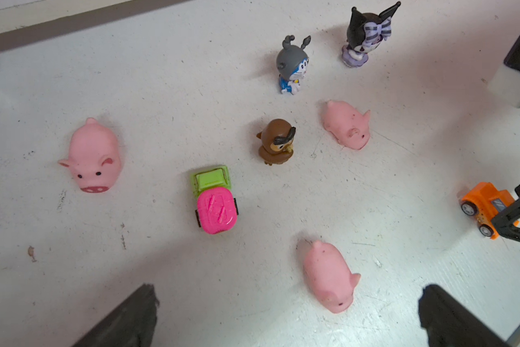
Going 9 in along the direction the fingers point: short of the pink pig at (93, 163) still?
no
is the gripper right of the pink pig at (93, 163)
yes
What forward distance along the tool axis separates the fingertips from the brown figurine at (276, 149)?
5.0 in
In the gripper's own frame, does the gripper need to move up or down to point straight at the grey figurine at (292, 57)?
up
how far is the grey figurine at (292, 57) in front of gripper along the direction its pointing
7.3 in
